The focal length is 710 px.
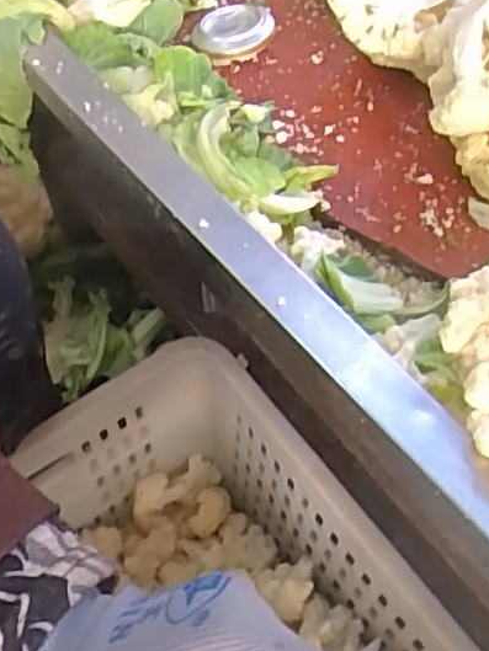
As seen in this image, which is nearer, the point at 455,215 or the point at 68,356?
the point at 455,215

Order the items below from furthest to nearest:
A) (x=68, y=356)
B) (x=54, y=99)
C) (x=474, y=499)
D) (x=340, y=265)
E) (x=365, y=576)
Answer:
1. (x=68, y=356)
2. (x=365, y=576)
3. (x=54, y=99)
4. (x=340, y=265)
5. (x=474, y=499)

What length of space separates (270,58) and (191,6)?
0.098 metres

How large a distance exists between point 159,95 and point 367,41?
0.147 m

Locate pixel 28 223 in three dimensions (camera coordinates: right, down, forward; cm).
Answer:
(-26.7, -12.7, 86.3)

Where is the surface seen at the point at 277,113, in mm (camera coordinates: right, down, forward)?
(23, -148, 486)

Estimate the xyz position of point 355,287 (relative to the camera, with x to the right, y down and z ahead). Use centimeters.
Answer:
(6.3, -2.2, 40.6)

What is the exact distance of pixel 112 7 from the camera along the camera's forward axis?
21.52 inches

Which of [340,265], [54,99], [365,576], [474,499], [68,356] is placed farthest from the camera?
[68,356]

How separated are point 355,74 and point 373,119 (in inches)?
1.84

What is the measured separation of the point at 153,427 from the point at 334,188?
29.7 centimetres

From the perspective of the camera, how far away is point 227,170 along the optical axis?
17.28 inches

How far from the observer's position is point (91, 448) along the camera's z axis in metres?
0.580

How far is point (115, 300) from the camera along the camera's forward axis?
2.664ft

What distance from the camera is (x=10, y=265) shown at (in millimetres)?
399

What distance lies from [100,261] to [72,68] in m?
0.402

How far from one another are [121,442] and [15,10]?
1.158 ft

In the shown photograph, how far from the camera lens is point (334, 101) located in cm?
49.9

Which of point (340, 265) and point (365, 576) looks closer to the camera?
point (340, 265)

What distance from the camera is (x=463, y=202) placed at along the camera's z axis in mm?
440

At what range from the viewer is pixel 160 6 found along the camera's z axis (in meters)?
0.551

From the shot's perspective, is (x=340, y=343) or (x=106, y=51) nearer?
(x=340, y=343)

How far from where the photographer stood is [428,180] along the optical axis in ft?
1.499
